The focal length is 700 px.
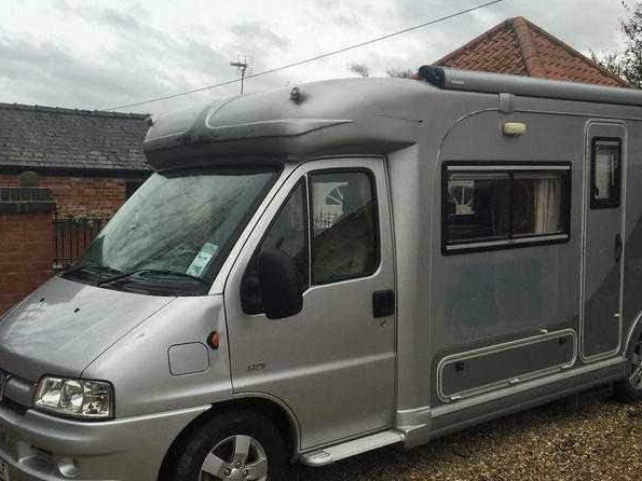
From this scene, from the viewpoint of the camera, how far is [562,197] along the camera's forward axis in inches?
217

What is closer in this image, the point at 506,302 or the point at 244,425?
the point at 244,425

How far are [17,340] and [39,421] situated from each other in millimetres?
617

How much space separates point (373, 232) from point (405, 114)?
0.78 metres

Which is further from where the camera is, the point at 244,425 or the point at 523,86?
the point at 523,86

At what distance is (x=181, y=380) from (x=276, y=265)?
789 mm

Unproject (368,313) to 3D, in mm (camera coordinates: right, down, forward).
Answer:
(302, 463, 4409)

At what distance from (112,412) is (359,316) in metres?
1.61

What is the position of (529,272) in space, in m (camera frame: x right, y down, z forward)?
(1.58, 0.24, 5.27)

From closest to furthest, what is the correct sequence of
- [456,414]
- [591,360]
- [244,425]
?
[244,425] → [456,414] → [591,360]

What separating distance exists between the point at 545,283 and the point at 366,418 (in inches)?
74.8

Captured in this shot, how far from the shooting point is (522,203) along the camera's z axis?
523 centimetres

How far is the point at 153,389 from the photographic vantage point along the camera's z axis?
11.8ft

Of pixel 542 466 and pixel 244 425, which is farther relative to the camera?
pixel 542 466

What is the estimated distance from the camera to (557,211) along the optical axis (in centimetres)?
549

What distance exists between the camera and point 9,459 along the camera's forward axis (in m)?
3.81

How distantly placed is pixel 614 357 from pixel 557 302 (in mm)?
1073

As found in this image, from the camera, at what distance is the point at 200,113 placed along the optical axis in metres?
4.71

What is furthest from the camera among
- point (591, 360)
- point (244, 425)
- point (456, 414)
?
point (591, 360)

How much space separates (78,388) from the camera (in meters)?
3.55

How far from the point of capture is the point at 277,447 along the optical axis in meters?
4.07

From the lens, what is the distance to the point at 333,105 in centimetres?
424

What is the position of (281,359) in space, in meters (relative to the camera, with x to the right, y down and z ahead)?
(-0.23, 0.70, 4.05)
